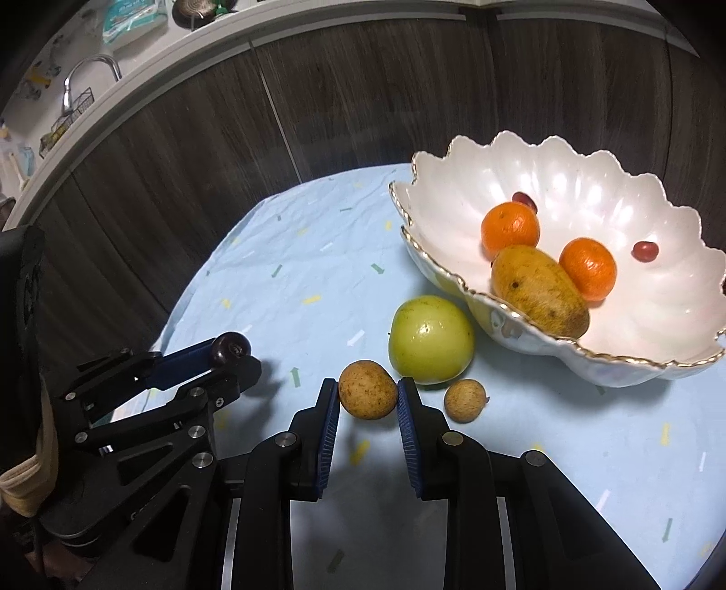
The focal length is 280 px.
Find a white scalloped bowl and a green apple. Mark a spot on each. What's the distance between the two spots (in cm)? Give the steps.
White scalloped bowl: pixel (459, 189), depth: about 23.3 cm
Green apple: pixel (432, 335), depth: about 13.0 cm
Difference across the image: about 13.7 cm
Depth difference = 23.3 - 13.0 = 10.3 cm
Total distance = sqrt(difference across the image^2 + depth difference^2) = sqrt(13.7^2 + 10.3^2) = 17.1 cm
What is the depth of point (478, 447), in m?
0.071
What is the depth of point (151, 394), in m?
0.188
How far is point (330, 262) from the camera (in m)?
0.252
